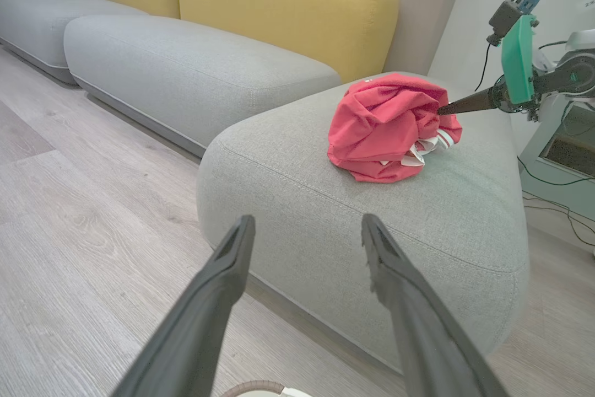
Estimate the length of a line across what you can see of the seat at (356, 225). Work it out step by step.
Physical size ≈ 53.9 cm
Opposite edges: (197, 197), (529, 256)
Size in pixels = sqrt((529 - 197)^2 + (256 - 197)^2) = 337 px
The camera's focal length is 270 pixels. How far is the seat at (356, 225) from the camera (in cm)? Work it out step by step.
Depth = focal length * physical size / size in pixels = 270 * 53.9 / 337 = 43.2 cm
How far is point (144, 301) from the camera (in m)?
0.546
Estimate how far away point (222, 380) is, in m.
0.460
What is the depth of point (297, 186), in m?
0.397
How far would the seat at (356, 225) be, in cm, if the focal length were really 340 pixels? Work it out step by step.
Depth = focal length * physical size / size in pixels = 340 * 53.9 / 337 = 54.4 cm
